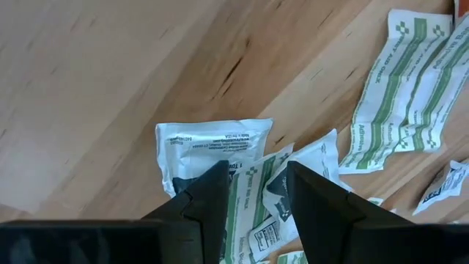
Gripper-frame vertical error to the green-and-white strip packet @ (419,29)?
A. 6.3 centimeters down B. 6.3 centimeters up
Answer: B.
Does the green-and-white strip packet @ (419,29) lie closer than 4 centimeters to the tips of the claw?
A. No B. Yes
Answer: A.
